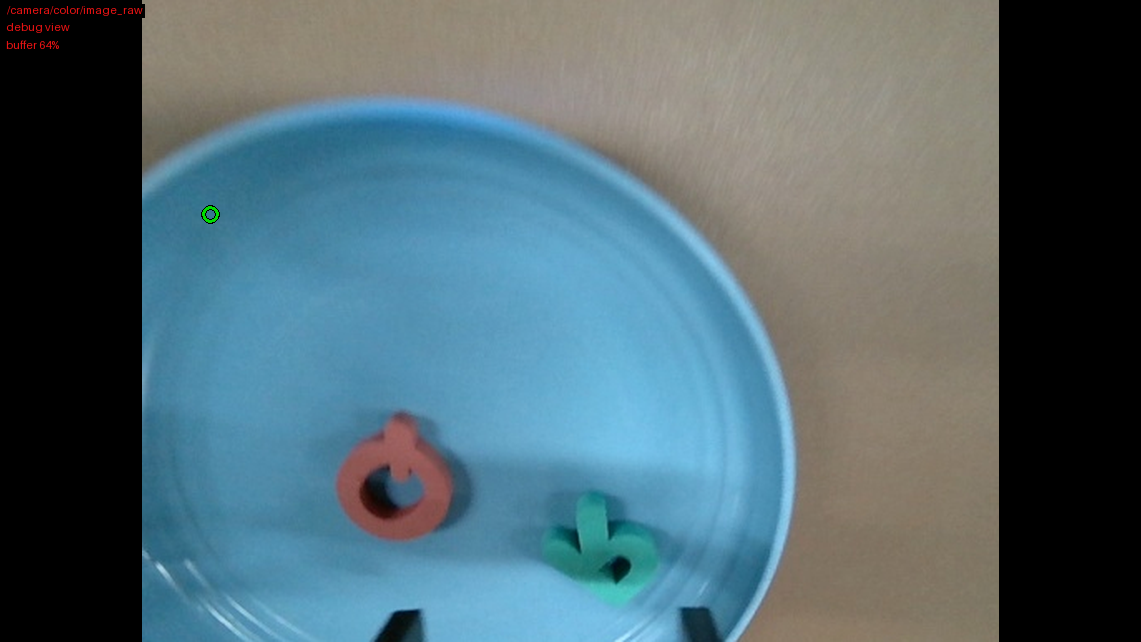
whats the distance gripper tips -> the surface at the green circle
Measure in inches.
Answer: 5.2 inches
